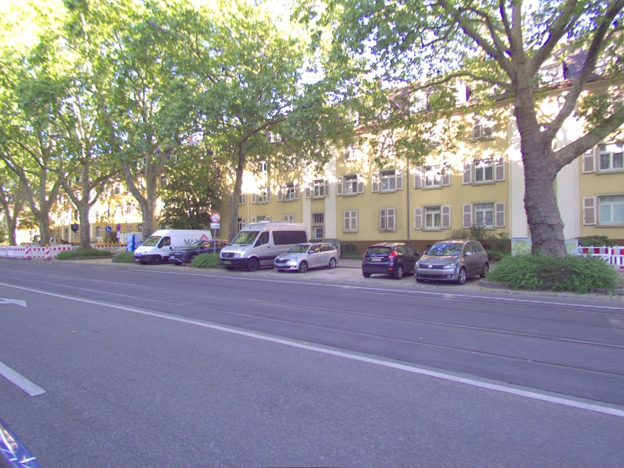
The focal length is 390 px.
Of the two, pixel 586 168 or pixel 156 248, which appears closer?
pixel 586 168

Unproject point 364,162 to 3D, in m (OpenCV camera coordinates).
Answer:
(4.18, -5.58, 31.25)

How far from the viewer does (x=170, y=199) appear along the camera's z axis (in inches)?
1607

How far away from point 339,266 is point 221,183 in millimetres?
23862

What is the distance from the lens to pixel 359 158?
3172 centimetres

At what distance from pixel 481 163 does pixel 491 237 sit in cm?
566

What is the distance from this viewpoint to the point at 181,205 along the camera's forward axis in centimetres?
4149

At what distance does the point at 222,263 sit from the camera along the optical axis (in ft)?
66.5

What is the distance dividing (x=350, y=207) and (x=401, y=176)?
493 cm

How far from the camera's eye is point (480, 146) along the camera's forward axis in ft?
86.0

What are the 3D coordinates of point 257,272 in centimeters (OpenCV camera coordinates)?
(-286, 196, 2049)

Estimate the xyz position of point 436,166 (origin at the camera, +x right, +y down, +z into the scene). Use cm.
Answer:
(895, -472, 2803)

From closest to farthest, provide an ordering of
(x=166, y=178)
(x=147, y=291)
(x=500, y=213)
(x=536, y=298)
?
(x=536, y=298) → (x=147, y=291) → (x=500, y=213) → (x=166, y=178)

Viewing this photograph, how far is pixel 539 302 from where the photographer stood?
30.3ft

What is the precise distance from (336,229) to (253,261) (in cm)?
1400

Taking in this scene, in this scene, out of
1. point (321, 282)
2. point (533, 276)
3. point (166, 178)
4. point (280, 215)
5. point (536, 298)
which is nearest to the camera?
point (536, 298)

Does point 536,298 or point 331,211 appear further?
point 331,211

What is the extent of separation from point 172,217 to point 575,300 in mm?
35525

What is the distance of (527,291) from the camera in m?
12.4

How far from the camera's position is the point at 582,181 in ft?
74.7

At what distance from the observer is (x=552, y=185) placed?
1370 cm

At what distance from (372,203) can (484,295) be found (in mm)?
20798

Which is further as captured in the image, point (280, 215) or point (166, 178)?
point (166, 178)
